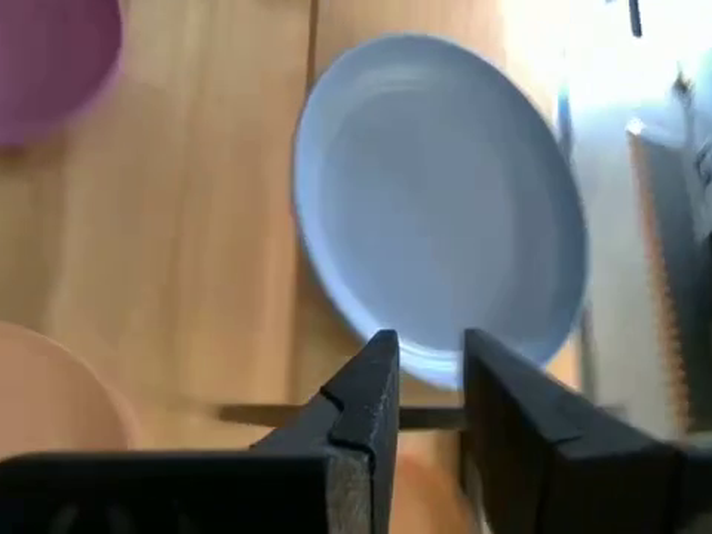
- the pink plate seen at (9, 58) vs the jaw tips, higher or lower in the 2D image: higher
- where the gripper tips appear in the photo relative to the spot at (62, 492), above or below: above
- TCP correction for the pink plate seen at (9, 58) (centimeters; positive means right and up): [-26, 8]
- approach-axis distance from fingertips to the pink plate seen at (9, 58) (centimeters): 25
